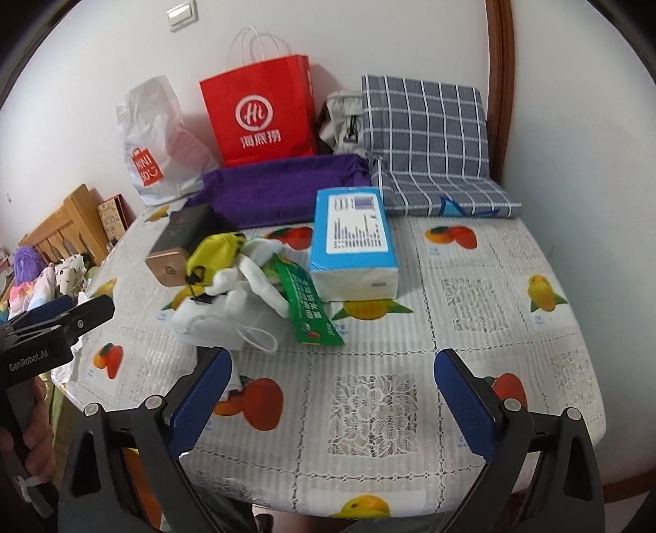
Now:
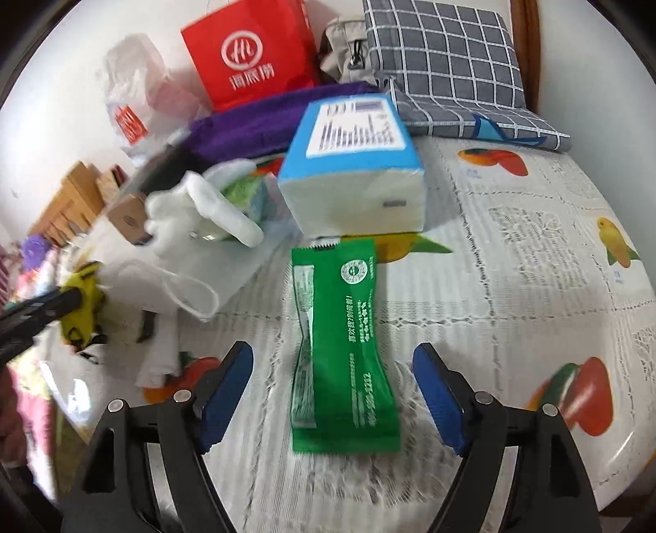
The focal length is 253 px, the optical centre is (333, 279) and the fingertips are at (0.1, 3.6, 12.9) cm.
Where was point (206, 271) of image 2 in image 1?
[265, 325]
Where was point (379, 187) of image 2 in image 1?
[370, 276]
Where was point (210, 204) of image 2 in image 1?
[261, 285]
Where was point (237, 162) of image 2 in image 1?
[269, 242]
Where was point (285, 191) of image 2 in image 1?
[314, 276]
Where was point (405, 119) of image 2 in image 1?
[388, 204]
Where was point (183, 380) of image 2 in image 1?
[244, 393]
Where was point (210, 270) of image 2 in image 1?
[267, 325]
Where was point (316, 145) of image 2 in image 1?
[331, 243]
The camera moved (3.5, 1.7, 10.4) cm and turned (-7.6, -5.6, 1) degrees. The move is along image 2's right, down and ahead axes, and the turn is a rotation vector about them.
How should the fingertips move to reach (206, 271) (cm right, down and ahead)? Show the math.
Match in image 1: (265, 325)
Lens distortion: too large to triangulate
Estimated depth ≈ 13.6 cm
Right of the camera ≈ -7.5 cm
Down from the camera ≈ -0.5 cm
Offset = (right, down, depth) - fingertips = (-7.5, -0.5, 13.6) - (0.1, 3.6, 12.9) = (-7.6, -4.1, 0.7) cm
Between the fingers? no
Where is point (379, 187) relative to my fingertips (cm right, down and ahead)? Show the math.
Match in image 1: (370, 276)
Lens distortion: too large to triangulate
Estimated depth ≈ 14.1 cm
Right of the camera ≈ 2.7 cm
Down from the camera ≈ -5.4 cm
Offset = (right, down, depth) - fingertips = (2.7, -5.4, 14.1) - (0.1, 3.6, 12.9) = (2.6, -9.0, 1.2) cm
Between the fingers? no
